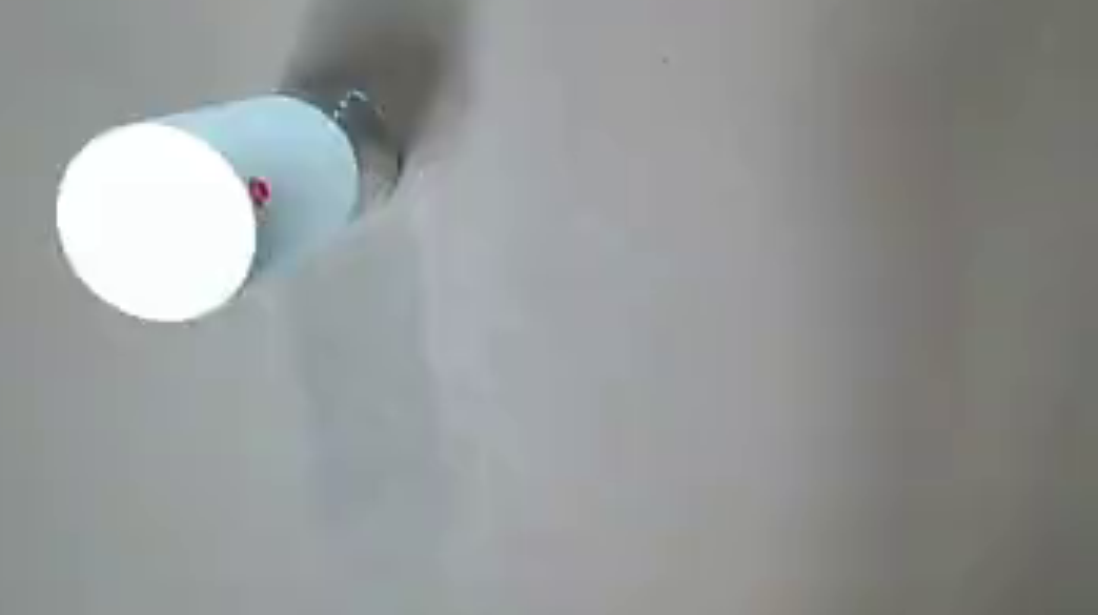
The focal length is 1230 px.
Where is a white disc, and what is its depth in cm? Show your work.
Pixel: (156, 219)
Endpoints: (58, 222), (257, 222)
Size in pixels = 257 - 58 = 199 px
Physical size: about 5.8 cm
Distance = focal length * physical size / size in pixels = 1230 * 5.8 / 199 = 35.8 cm
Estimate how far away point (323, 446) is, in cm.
56.6
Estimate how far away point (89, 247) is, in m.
0.36
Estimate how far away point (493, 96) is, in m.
0.53
